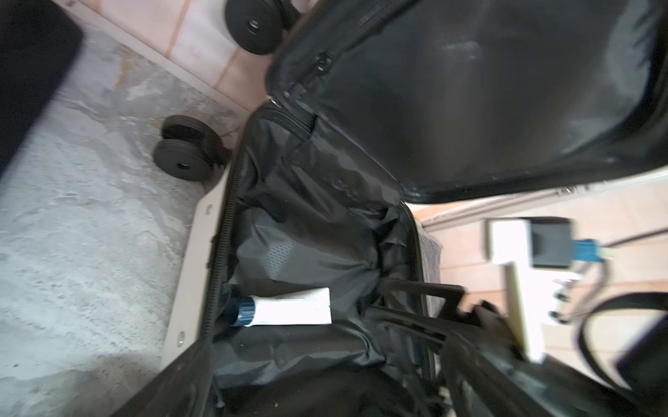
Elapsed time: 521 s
[request] Does the blue cap at pixel (x=244, y=311) lie beyond 20 cm of the camera? Reply YES or NO.
[reply] YES
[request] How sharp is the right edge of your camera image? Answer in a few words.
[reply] Noticeably blurry
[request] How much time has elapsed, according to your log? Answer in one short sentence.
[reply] The elapsed time is 521 s.
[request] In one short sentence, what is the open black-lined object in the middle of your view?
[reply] It is an open suitcase.
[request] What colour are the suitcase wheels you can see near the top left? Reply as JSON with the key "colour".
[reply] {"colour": "black"}
